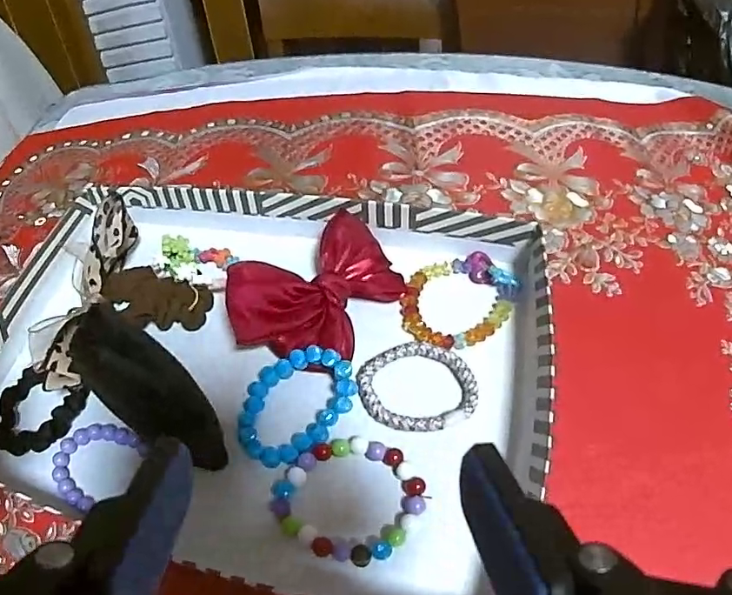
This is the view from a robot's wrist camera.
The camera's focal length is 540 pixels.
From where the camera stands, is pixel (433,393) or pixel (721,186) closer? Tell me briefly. Pixel (433,393), by the look of it.
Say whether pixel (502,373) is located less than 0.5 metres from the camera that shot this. yes
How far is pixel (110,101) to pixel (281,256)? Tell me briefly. Around 0.366 metres, point to point.
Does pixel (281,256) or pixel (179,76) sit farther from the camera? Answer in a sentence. I'd go with pixel (179,76).
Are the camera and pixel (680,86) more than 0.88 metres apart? no
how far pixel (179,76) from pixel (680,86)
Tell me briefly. Approximately 0.594 metres.
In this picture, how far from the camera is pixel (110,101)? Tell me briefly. Somewhere near 0.540 metres.
